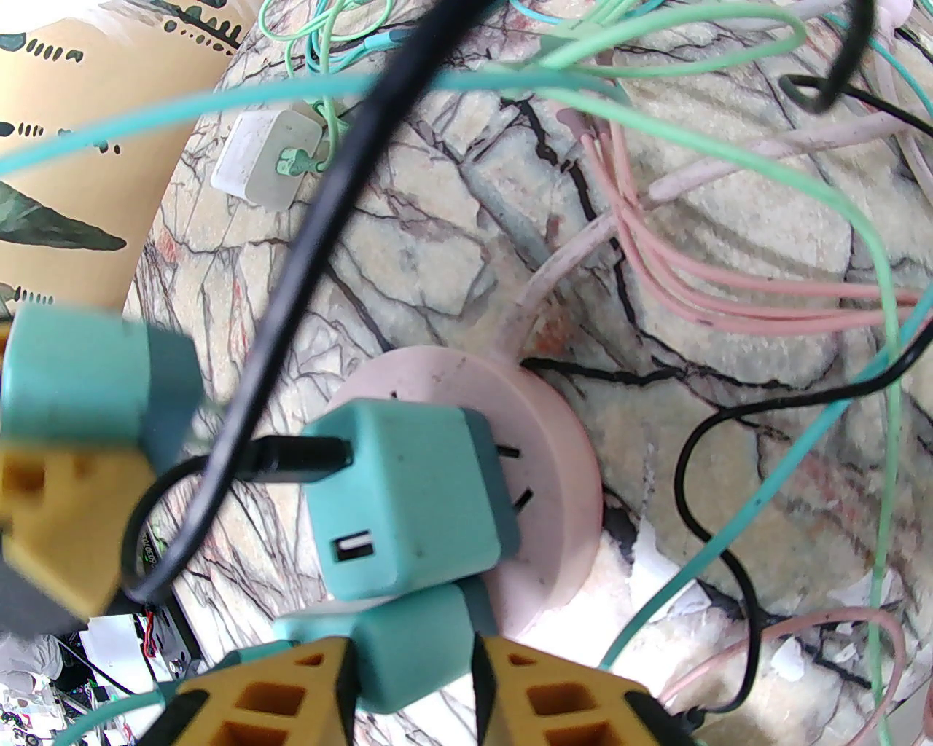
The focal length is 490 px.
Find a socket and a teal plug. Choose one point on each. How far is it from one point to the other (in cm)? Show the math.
Socket: at (545, 452), depth: about 11.7 cm
Teal plug: at (419, 513), depth: about 9.4 cm
Difference in the image plane: about 3.2 cm
Depth difference = 11.7 - 9.4 = 2.3 cm
Straight-line distance = sqrt(difference in the image plane^2 + depth difference^2) = sqrt(3.2^2 + 2.3^2) = 3.9 cm
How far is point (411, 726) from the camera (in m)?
0.166
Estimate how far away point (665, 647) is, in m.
0.113
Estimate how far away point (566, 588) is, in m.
0.121
